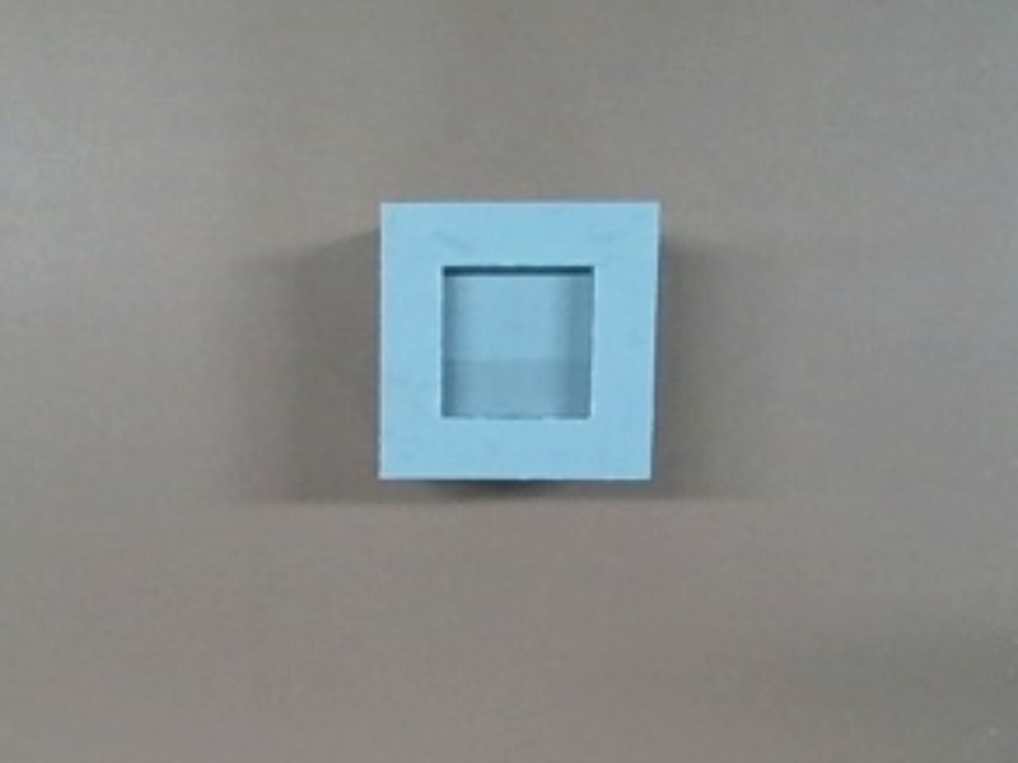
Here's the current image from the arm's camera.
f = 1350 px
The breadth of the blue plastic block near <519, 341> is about 90mm.
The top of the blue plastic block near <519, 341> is 80mm above the work surface.
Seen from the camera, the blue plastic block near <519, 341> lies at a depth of 455mm.
